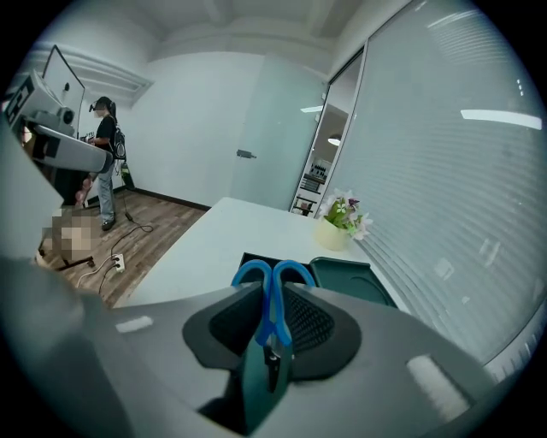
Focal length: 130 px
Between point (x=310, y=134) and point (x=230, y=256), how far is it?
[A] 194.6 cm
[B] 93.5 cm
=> A
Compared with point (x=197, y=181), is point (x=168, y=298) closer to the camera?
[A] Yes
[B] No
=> A
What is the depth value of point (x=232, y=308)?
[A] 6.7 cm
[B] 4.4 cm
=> A
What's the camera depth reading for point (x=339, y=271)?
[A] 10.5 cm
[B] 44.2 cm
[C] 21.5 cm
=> C
